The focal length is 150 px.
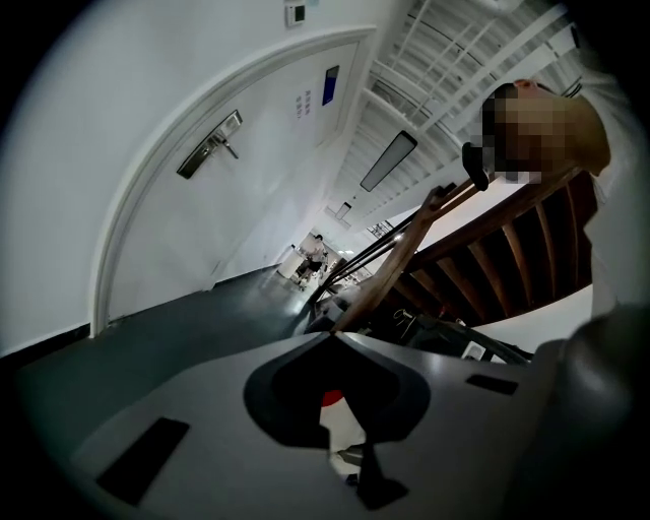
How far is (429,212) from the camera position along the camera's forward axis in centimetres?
130.6

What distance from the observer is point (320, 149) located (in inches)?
51.49

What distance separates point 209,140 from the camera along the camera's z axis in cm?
39.7

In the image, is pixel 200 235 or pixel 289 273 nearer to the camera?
pixel 200 235

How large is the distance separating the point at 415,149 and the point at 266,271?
129.44 inches

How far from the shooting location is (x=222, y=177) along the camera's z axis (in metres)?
0.605

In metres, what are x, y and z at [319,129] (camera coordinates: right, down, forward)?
(-0.064, -1.035, 0.990)

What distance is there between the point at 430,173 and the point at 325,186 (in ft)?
5.681

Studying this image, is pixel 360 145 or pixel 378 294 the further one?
pixel 360 145

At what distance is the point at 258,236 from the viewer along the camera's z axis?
1.561 metres

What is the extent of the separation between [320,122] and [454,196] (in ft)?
4.348

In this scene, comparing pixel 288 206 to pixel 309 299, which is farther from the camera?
pixel 309 299

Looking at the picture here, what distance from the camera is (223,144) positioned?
1.432 ft

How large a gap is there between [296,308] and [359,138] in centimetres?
280.4

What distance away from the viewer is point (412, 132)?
994 mm

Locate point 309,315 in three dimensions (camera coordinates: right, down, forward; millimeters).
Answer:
(-338, 1027, 2720)

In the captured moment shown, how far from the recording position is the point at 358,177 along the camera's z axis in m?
2.507
